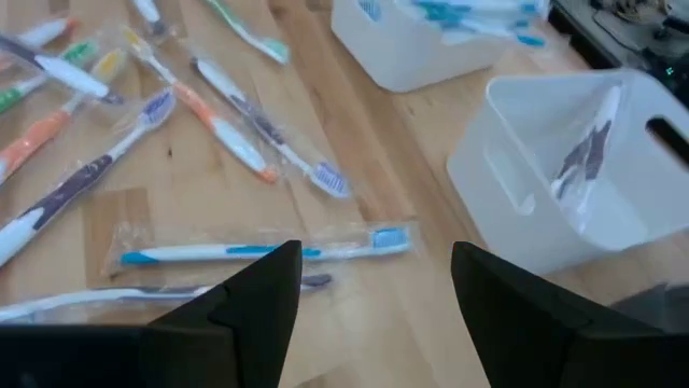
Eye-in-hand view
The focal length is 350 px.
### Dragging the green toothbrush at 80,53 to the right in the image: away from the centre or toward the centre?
toward the centre

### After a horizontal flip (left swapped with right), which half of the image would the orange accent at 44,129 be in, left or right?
right

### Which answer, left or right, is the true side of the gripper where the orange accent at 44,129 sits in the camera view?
left

